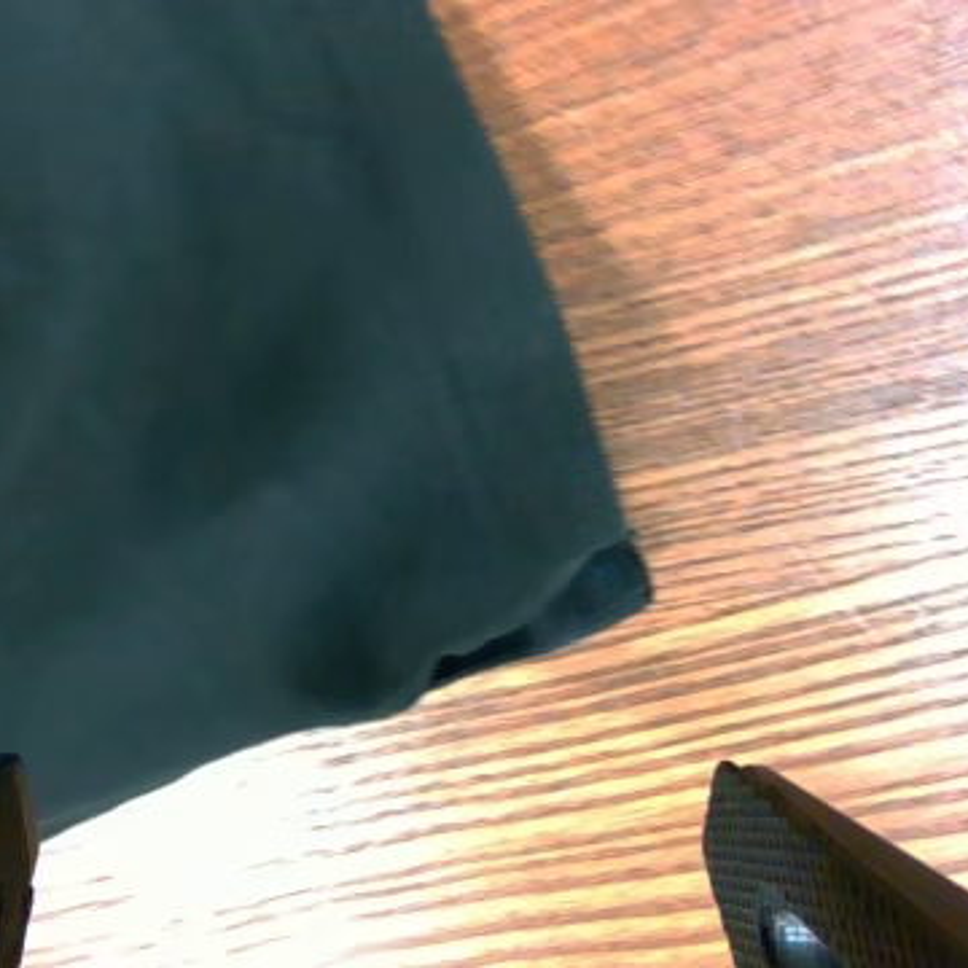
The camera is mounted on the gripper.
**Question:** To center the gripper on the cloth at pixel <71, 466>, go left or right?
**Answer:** left

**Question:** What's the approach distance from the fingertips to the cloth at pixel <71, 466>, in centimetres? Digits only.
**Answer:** 4.8

